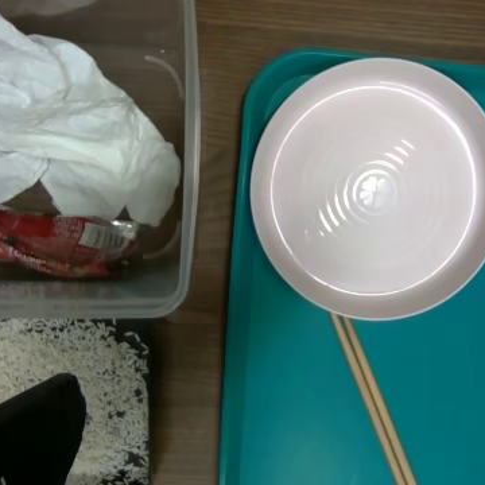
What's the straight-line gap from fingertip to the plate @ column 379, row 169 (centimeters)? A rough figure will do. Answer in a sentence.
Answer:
Measured at the fingertips, my distance to the plate is 26 centimetres.
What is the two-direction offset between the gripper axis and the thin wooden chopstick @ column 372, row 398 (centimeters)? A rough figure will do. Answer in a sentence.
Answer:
The sideways and vertical offset from the gripper's axis to the thin wooden chopstick @ column 372, row 398 is 6 centimetres to the right and 19 centimetres down.
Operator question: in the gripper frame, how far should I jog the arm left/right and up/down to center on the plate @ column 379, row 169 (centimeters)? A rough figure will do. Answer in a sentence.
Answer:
Aligning the claw with the plate @ column 379, row 169 in the gripper frame takes 6 centimetres to the right and 2 centimetres down.
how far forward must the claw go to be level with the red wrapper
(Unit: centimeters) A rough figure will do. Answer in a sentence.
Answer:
Counting only the direction the gripper points, the red wrapper is ahead of the jaw tips by 20 centimetres.
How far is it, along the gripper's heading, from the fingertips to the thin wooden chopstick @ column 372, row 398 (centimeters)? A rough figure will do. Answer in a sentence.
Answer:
Depth-wise, along the approach, the thin wooden chopstick @ column 372, row 398 lies in front of the fingers by 19 centimetres.
